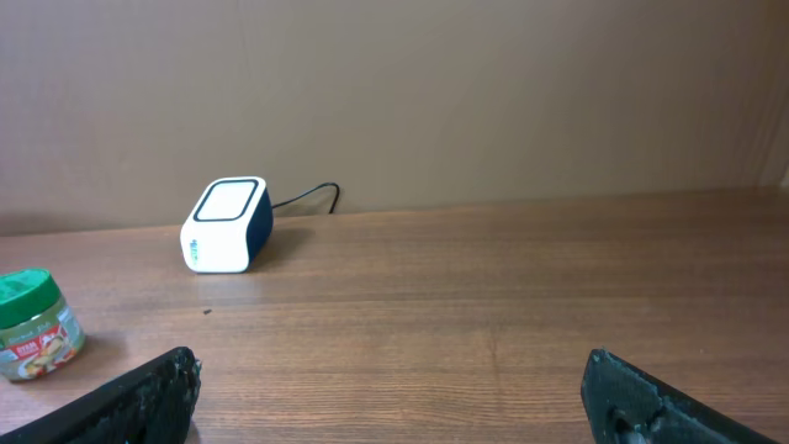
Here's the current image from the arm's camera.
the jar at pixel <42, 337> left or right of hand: left
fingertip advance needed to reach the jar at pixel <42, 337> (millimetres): 207
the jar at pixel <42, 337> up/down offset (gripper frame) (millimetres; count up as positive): -172
